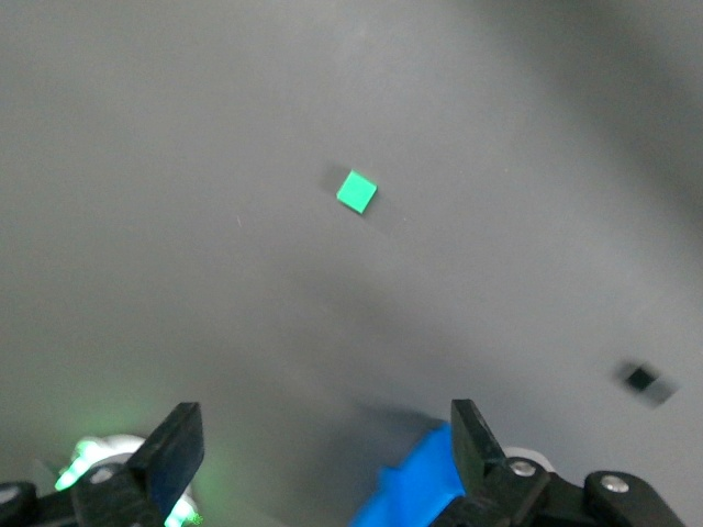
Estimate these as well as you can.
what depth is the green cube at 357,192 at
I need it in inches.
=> 20.6
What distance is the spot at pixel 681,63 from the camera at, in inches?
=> 18.9
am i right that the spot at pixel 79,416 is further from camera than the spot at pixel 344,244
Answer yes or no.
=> yes
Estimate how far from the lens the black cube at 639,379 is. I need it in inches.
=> 23.1
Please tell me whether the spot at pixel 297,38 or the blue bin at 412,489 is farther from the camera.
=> blue bin at 412,489
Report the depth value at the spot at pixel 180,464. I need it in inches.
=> 5.3
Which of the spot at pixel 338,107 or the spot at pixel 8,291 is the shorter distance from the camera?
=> spot at pixel 338,107
